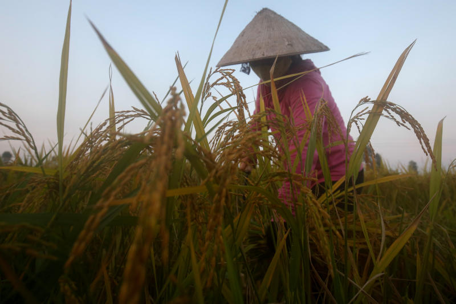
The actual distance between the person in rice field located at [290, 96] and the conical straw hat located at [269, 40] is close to 22.5 centimeters.
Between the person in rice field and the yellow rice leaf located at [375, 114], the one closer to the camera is the yellow rice leaf.
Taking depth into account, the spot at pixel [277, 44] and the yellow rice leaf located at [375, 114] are 65.4 centimeters apart.
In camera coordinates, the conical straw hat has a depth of 108.7 centimeters.
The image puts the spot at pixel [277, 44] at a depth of 105.8 centimeters.
